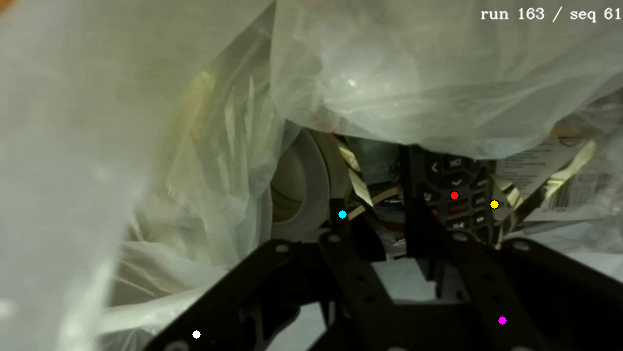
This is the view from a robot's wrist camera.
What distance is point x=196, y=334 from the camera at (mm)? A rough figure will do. about 84 mm
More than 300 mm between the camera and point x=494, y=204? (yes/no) no
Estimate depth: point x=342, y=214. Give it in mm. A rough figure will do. about 148 mm
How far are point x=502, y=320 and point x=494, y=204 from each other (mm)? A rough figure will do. about 123 mm
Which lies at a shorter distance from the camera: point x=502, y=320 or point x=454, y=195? point x=502, y=320
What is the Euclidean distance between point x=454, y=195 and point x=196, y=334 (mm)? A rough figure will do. about 142 mm
